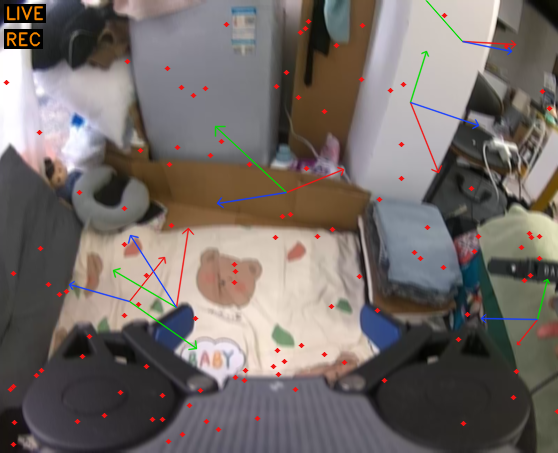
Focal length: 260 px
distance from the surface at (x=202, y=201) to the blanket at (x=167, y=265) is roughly 30.0 cm
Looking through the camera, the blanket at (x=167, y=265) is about 79.4 cm away.
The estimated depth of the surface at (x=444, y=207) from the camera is 94.9 cm.
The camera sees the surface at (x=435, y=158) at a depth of 66.0 cm.
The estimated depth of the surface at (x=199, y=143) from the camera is 82.4 cm.
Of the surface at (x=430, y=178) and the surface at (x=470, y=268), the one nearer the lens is the surface at (x=470, y=268).
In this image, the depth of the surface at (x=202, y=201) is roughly 96.8 cm.
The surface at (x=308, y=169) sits 84.6 cm from the camera.
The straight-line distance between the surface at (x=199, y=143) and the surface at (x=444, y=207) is 100.6 cm.
